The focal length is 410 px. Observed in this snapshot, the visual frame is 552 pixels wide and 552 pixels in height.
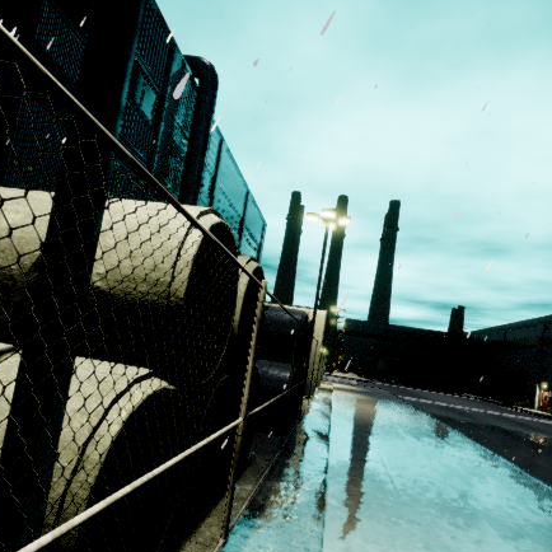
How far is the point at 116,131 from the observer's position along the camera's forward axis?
2240 millimetres

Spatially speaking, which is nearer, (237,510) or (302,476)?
(237,510)

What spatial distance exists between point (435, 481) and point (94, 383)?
306 inches

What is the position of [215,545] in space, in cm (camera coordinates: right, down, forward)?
(-70, 311, 440)

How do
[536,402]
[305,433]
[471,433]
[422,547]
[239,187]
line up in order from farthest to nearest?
1. [536,402]
2. [239,187]
3. [471,433]
4. [305,433]
5. [422,547]

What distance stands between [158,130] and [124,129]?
8.22 feet

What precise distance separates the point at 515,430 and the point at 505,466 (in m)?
14.9

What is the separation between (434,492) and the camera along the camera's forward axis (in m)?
7.31

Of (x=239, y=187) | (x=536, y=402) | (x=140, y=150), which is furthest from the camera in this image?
(x=536, y=402)

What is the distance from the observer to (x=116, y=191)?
15907 mm

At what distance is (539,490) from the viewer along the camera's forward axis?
879 cm

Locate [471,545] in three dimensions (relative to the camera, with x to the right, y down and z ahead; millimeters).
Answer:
(2613, 3616, 5185)

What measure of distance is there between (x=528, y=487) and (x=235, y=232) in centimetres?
2731

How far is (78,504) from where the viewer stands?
2370mm

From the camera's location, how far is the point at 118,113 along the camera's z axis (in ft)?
7.38

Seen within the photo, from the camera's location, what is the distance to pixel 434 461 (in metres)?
10.1

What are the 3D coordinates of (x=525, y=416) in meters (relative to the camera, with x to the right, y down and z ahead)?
(22.92, 13.05, 36.81)

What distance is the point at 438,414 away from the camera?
25830 millimetres

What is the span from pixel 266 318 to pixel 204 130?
38.8 ft

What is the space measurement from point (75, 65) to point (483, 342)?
226 ft

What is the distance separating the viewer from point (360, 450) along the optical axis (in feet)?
32.6

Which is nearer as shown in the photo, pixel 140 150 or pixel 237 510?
pixel 237 510

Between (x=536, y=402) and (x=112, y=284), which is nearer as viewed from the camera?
(x=112, y=284)
